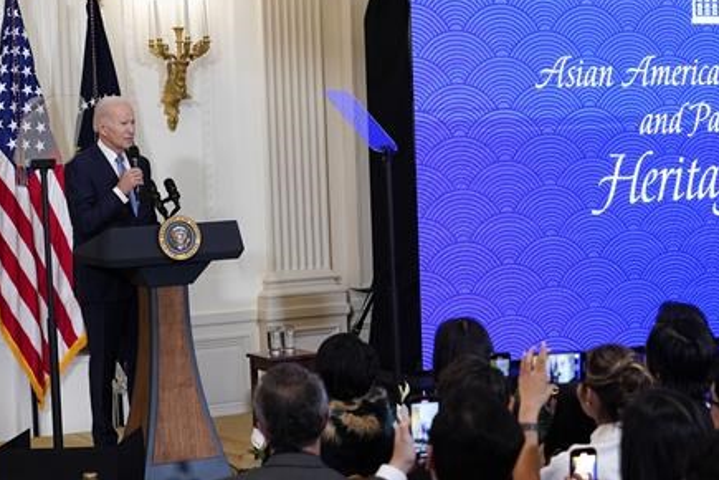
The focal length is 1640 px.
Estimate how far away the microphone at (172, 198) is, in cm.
757.6
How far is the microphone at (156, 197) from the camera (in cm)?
753.4
